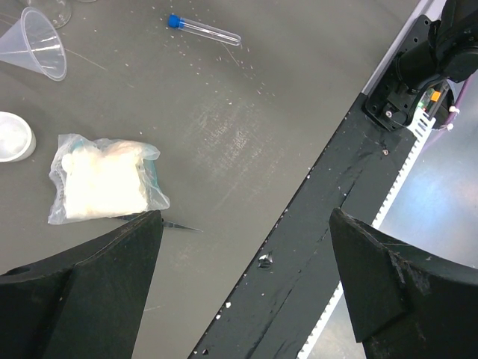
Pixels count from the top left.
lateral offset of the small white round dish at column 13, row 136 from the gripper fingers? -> left by 0.211 metres
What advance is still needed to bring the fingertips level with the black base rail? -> 0.117 metres
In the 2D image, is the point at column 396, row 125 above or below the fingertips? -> above
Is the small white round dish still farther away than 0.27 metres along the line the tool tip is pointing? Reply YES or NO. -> NO
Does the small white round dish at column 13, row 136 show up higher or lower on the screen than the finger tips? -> higher
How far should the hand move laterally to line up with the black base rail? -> right by 0.089 metres
